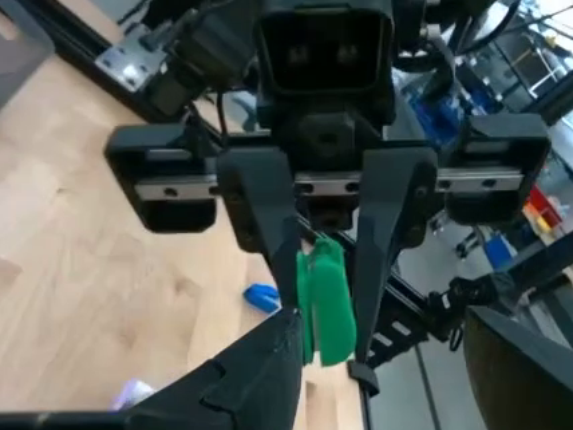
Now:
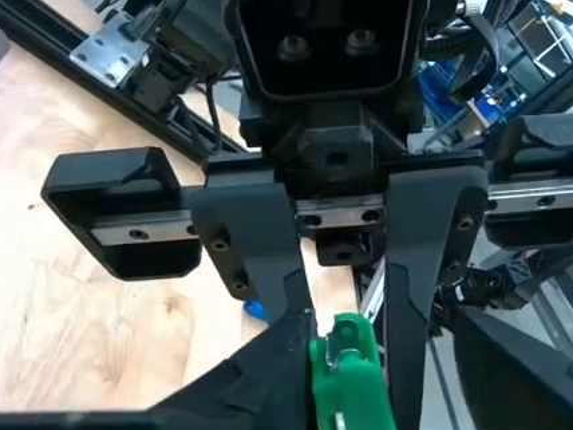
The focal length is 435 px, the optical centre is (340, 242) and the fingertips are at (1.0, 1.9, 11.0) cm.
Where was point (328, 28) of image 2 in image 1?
[325, 42]
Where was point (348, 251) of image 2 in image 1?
[335, 217]
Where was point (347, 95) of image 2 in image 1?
[336, 93]
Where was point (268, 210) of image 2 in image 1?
[274, 173]
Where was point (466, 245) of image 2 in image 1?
[424, 213]
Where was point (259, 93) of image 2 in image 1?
[271, 87]
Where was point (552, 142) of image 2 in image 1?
[488, 134]
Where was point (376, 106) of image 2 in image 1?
[358, 103]
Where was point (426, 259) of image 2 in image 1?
[387, 214]
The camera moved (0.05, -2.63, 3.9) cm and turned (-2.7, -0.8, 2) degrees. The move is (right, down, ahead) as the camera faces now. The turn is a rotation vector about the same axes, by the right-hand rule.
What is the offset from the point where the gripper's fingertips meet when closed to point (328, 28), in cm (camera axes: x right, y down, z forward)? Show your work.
Same point in image 1: (325, 42)
Lens distortion: too large to triangulate
Estimated depth ≈ 11.8 cm
Right of the camera = (x - centre x) · depth / focal length = (328 - 340) · 11.8 / 435 = -0.3 cm
Down from the camera = (y - centre y) · depth / focal length = (28 - 242) · 11.8 / 435 = -5.8 cm
From the fingertips = (right, down, depth) - fingertips = (-0.3, -5.8, 11.8) - (1.0, 1.9, 11.0) = (-1.3, -7.7, 0.8) cm
Between the fingers? no
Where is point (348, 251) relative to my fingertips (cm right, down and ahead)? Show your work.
Same point in image 1: (335, 217)
Lens distortion: small
Corrected for the turn = (335, 217) rotated by (2.7, 0.8, -2) degrees = (340, 196)
Disparity in y = 196 - 251 = -55 px
Pixels from centre = 196 - 242 = -46 px
Depth = (focal length · move down - pixels from centre · move ahead) / disparity = (435 · (-2.63) - (-46) · 3.9) / (-55) = (-1144.05 - (-179.4)) / (-55) = -964.65 / (-55) = 17.5 cm
Right of the camera = (x - centre x) · depth / focal length = (348 - 340) · 17.5 / 435 = 0.3 cm
Down from the camera = (y - centre y) · depth / focal length = (251 - 242) · 17.5 / 435 = 0.4 cm
From the fingertips = (right, down, depth) - fingertips = (0.3, 0.4, 17.5) - (1.0, 1.9, 11.0) = (-0.7, -1.5, 6.5) cm
Between the fingers? no
